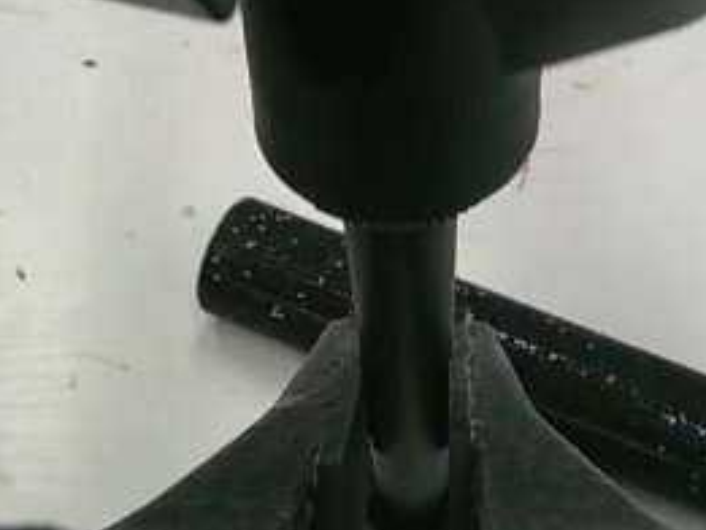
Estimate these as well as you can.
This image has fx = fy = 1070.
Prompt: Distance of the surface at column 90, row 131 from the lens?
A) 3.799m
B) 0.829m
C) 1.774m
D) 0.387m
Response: D) 0.387m

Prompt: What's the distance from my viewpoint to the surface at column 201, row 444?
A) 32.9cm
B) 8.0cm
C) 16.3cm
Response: A) 32.9cm

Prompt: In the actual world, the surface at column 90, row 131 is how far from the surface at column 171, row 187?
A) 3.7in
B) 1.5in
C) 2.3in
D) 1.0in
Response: B) 1.5in

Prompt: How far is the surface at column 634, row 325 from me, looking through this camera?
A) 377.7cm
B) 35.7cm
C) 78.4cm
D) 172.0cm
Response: B) 35.7cm

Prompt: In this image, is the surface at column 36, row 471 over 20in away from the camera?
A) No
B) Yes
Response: A) No

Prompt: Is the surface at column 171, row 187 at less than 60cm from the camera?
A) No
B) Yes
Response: B) Yes

